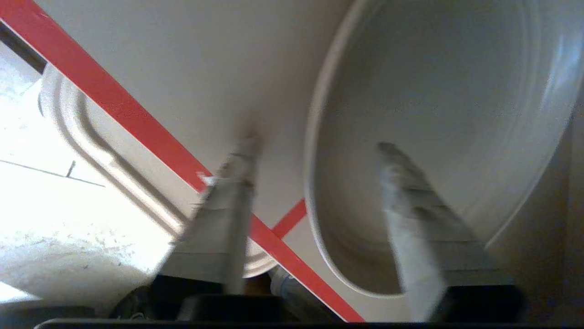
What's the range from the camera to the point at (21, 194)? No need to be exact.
50 cm
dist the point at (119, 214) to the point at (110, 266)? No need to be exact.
12 cm
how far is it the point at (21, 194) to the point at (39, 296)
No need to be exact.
22 cm
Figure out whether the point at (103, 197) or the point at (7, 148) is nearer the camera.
the point at (7, 148)
